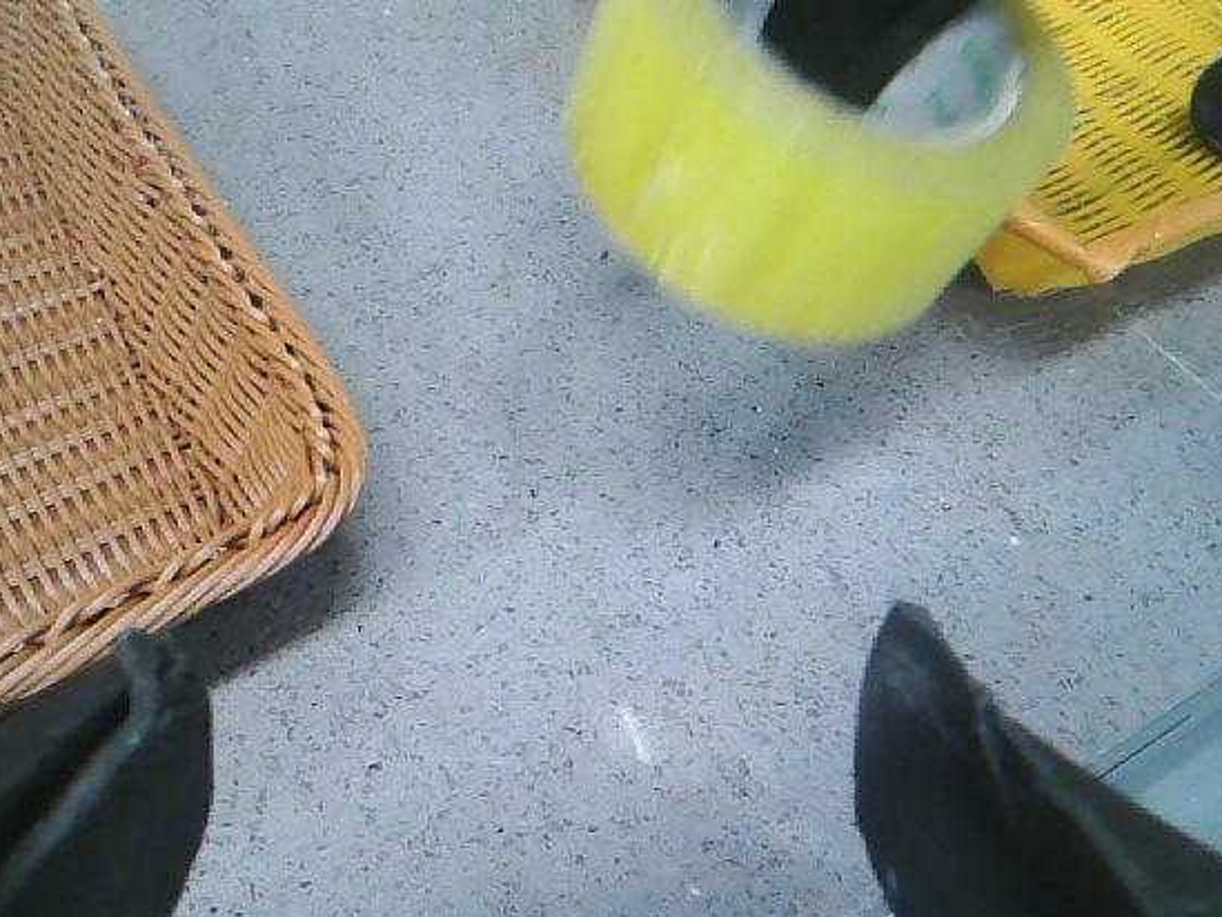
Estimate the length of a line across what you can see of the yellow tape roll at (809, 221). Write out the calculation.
Real size ~ 10.1 cm
Edge pixels: (577, 171), (1045, 171)
Apparent size = 1045 - 577 = 468 px
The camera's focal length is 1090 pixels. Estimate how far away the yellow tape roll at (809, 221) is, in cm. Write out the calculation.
Distance from the camera = focal length * real size / apparent size = 1090 * 10.1 / 468 = 23.5 cm
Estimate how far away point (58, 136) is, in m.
0.403
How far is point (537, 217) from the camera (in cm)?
43.7
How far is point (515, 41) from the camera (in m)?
0.508
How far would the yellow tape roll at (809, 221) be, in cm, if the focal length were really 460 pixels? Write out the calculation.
Distance from the camera = focal length * real size / apparent size = 460 * 10.1 / 468 = 9.9 cm
